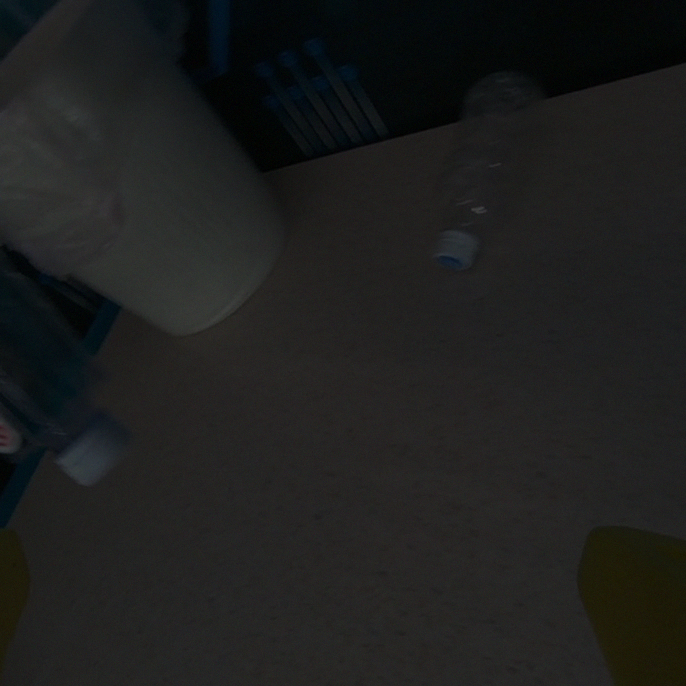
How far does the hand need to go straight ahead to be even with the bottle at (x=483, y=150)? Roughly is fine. ~40 cm
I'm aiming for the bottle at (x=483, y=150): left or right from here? right
